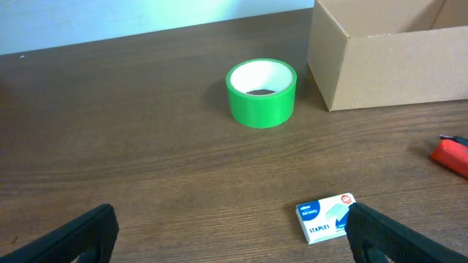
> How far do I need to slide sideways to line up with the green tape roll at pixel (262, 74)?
4.0 cm right
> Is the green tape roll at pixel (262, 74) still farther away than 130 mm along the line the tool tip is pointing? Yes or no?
yes
